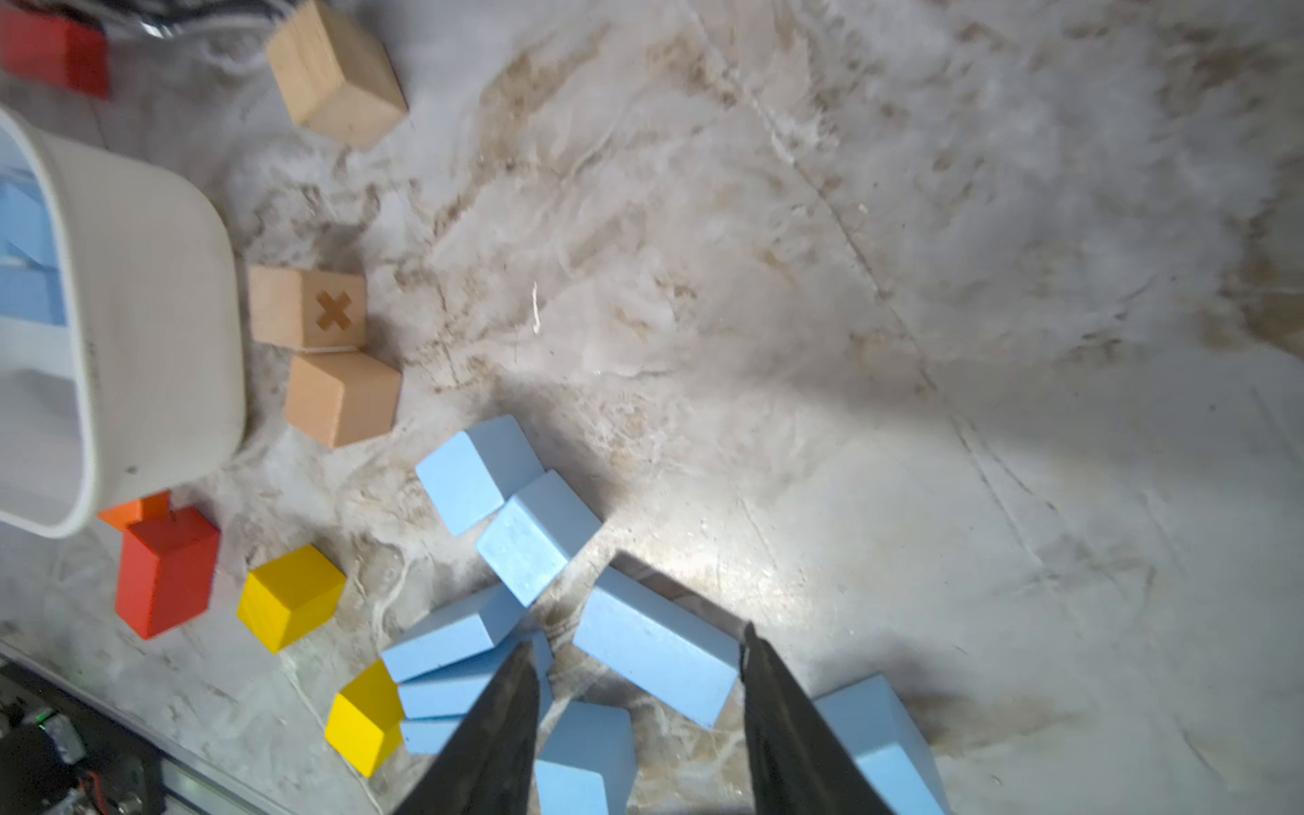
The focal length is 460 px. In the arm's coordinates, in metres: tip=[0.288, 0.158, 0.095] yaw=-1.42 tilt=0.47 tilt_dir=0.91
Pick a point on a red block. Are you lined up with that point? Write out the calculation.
Red block: at (170, 547)
Going straight down, the gripper lands at: (717, 521)
Error right in the picture ≈ -0.292 m
Error up in the picture ≈ -0.044 m
Picture right, in the arm's axes = (cos(yaw), sin(yaw)) = (cos(-1.42), sin(-1.42)) = (0.150, -0.989)
Picture up, in the arm's axes = (-sin(yaw), cos(yaw)) = (0.989, 0.150)
Move = error right × picture right + error up × picture up = -0.292 × (0.150, -0.989) + (-0.044) × (0.989, 0.150) = (-0.087, 0.282) m
Goal = tip + move = (0.288, 0.158) + (-0.087, 0.282) = (0.201, 0.440) m
Length of the move = √((-0.087)² + 0.282²) = 0.295 m
Lined up (within 0.02 m)? 0.295 ≥ 0.02, so no
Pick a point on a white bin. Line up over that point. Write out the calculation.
White bin: at (119, 388)
Going straight down, the gripper lands at: (717, 521)
Error right in the picture ≈ -0.228 m
Error up in the picture ≈ 0.044 m
Picture right, in the arm's axes = (cos(yaw), sin(yaw)) = (cos(-1.42), sin(-1.42)) = (0.150, -0.989)
Picture up, in the arm's axes = (-sin(yaw), cos(yaw)) = (0.989, 0.150)
Move = error right × picture right + error up × picture up = -0.228 × (0.150, -0.989) + 0.044 × (0.989, 0.150) = (0.009, 0.232) m
Goal = tip + move = (0.288, 0.158) + (0.009, 0.232) = (0.297, 0.390) m
Length of the move = √(0.009² + 0.232²) = 0.232 m
Lined up already (within 0.02 m)? 0.232 ≥ 0.02, so no
